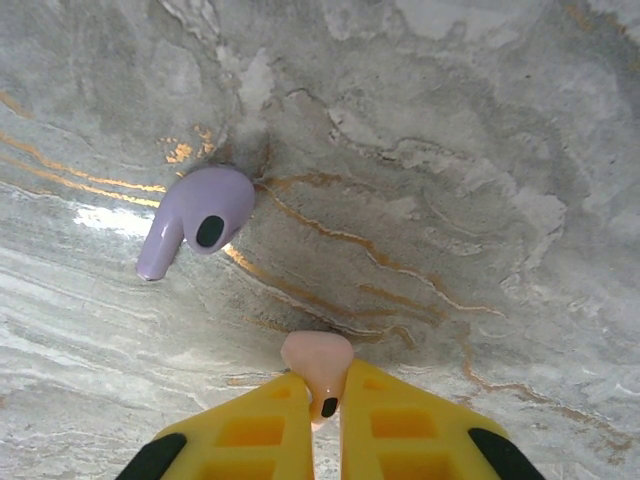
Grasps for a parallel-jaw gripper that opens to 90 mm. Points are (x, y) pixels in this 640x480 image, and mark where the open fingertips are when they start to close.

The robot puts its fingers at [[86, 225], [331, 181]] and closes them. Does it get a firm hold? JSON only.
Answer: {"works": false, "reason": "slips"}

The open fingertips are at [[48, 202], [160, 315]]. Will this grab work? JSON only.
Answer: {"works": false, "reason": "slips"}

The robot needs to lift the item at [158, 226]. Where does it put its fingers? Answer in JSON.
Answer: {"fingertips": [[128, 140], [265, 269]]}

